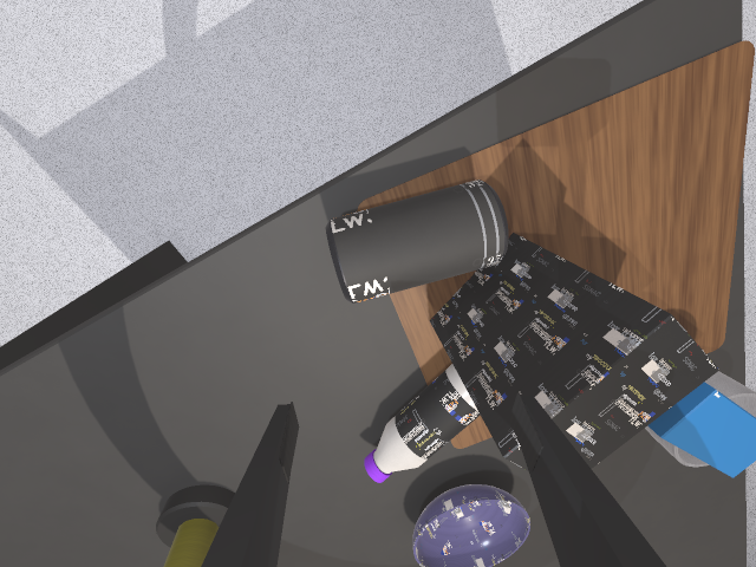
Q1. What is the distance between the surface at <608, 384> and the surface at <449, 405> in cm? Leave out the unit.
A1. 16.0

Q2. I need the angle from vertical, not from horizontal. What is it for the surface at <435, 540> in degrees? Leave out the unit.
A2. 50

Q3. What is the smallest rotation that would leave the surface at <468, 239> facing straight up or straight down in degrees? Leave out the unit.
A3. 7

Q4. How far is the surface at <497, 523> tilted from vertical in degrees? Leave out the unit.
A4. 50

